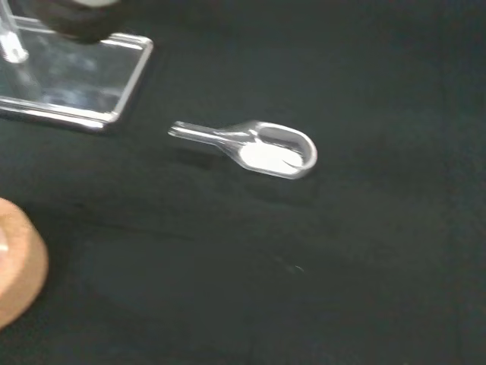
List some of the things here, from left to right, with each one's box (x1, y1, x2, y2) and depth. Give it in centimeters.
- round cork object: [0, 198, 48, 330], 26.3 cm
- clear plastic scoop: [169, 121, 317, 179], 33.1 cm

